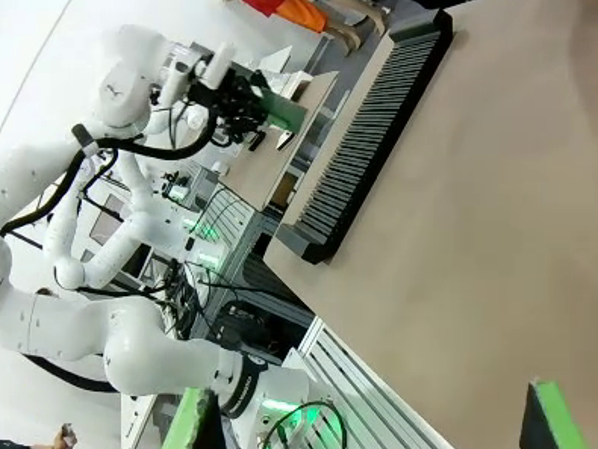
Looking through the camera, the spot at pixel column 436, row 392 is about 513 mm away.
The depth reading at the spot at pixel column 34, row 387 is 4009 mm.
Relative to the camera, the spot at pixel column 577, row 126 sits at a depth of 505 mm.
